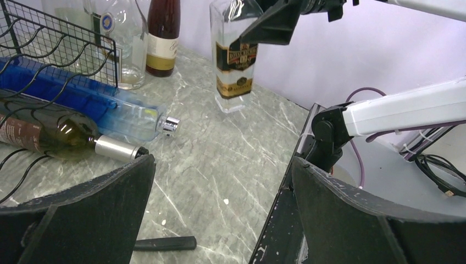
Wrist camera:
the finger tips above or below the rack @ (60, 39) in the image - below
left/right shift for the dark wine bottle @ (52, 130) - 23.6 cm to the left
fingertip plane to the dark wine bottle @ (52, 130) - 11.8 cm
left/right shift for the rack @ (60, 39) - 28.3 cm to the left
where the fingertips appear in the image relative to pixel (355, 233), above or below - above
